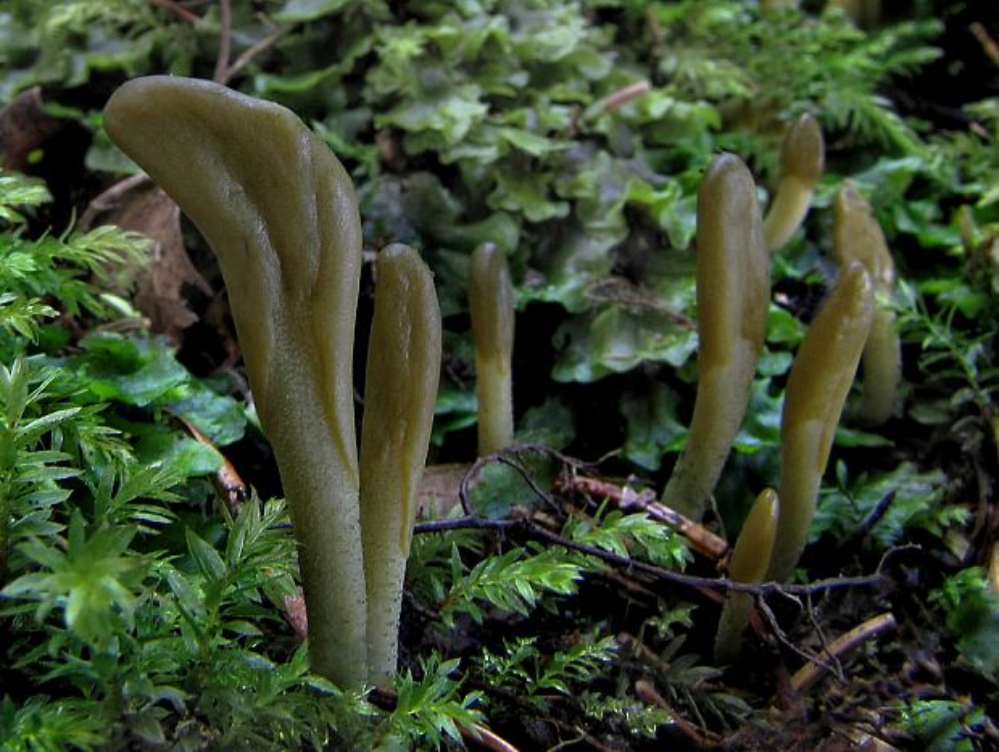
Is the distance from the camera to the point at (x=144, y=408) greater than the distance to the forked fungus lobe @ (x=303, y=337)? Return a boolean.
true

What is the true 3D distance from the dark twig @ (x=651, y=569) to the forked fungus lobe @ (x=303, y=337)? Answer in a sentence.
The straight-line distance between the dark twig @ (x=651, y=569) and the forked fungus lobe @ (x=303, y=337) is 3.6 cm.

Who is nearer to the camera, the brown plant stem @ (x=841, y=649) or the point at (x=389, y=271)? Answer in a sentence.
Comparing the brown plant stem @ (x=841, y=649) with the point at (x=389, y=271), the nearer to the camera is the point at (x=389, y=271).

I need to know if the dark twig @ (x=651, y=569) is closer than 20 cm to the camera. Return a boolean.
true

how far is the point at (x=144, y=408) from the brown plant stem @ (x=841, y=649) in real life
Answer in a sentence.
The actual distance between the brown plant stem @ (x=841, y=649) and the point at (x=144, y=408) is close to 6.5 cm.

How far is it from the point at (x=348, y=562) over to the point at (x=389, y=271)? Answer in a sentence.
The distance of the point at (x=348, y=562) from the point at (x=389, y=271) is about 2.1 cm.

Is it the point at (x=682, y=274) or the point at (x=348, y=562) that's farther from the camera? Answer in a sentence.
Looking at the point at (x=682, y=274) and the point at (x=348, y=562), the one further back is the point at (x=682, y=274).

